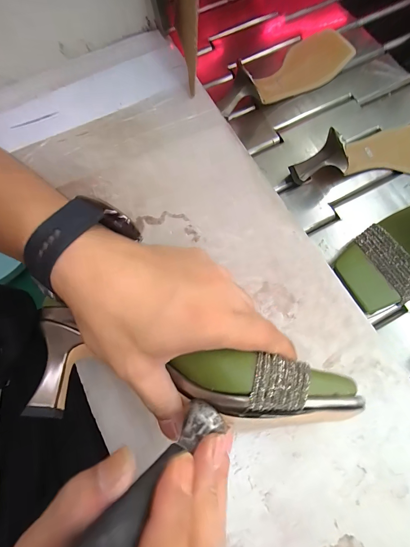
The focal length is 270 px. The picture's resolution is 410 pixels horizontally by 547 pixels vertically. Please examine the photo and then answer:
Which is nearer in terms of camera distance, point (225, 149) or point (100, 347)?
point (100, 347)

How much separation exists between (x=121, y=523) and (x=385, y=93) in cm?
53.4

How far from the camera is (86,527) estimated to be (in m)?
0.120

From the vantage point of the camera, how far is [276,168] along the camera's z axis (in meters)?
0.353

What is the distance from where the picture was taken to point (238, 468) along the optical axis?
223 millimetres

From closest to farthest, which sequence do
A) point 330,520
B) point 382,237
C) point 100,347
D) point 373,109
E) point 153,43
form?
point 100,347 < point 330,520 < point 382,237 < point 153,43 < point 373,109

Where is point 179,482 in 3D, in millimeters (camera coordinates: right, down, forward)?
(-12, 96, 128)

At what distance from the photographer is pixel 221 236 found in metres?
0.275

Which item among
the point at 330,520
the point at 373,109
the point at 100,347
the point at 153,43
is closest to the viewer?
the point at 100,347

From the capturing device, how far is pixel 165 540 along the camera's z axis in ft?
0.370

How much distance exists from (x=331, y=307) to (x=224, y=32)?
0.447 metres

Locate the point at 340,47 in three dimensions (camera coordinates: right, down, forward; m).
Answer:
(0.197, -0.328, 0.387)

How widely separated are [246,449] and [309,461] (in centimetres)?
5.1

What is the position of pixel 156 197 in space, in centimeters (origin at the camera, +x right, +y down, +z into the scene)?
(-5.0, -7.9, 28.3)

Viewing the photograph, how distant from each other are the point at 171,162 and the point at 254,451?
0.933 ft

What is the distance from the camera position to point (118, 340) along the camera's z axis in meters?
0.155

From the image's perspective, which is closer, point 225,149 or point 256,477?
point 256,477

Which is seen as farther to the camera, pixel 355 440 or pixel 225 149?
pixel 225 149

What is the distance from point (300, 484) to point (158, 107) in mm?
392

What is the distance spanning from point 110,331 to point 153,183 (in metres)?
0.183

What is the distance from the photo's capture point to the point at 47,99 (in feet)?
1.054

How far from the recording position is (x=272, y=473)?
0.221 m

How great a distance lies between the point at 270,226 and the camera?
0.898 ft
